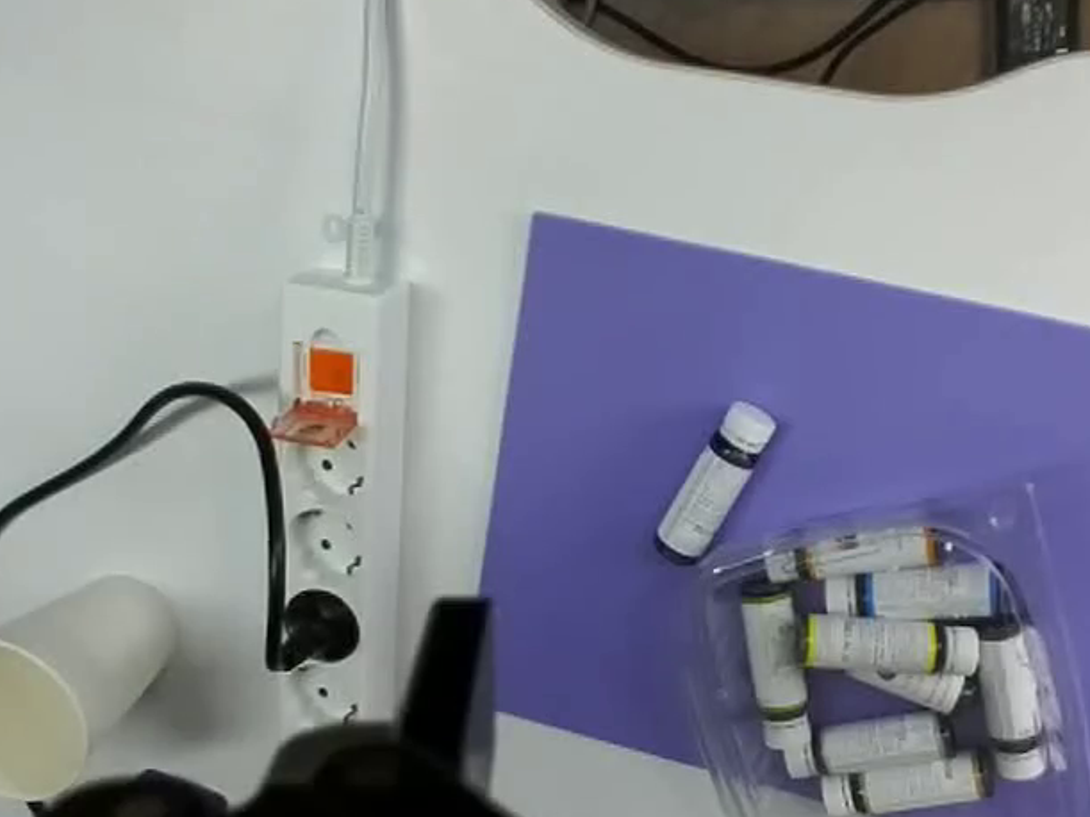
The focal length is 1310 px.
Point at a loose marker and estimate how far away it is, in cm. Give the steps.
Location: (716, 484)
Opposite edges: (671, 559), (757, 407)
Size in the image = √((757 - 671)² + (559 - 407)²) = 175 px
Actual size ≈ 8.4 cm
Depth = focal length × actual size / size in the image = 1310 × 8.4 / 175 = 62.9 cm
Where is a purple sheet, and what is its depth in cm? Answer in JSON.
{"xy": [600, 338], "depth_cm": 60.6}
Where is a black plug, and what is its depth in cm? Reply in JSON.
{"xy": [322, 627], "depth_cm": 64.6}
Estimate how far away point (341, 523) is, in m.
0.64
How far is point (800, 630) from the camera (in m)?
0.61
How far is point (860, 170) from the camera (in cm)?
55.3
